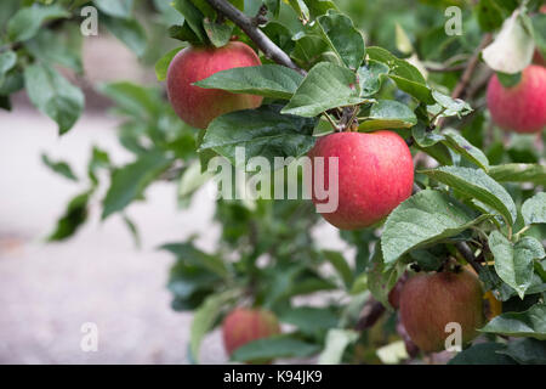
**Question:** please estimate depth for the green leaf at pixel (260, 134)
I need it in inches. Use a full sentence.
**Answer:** The range from the camera to the green leaf at pixel (260, 134) is 26.6 inches.

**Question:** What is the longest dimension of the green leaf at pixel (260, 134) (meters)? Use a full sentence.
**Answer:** Tip to tip, the green leaf at pixel (260, 134) measures about 0.074 meters.

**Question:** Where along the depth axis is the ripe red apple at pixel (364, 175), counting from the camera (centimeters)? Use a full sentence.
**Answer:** In this image, the depth of the ripe red apple at pixel (364, 175) is roughly 66.7 centimeters.

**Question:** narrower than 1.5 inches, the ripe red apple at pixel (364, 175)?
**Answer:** No.

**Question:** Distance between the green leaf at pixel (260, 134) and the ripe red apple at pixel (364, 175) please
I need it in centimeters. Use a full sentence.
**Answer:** The distance separating the green leaf at pixel (260, 134) and the ripe red apple at pixel (364, 175) is roughly 7.8 centimeters.

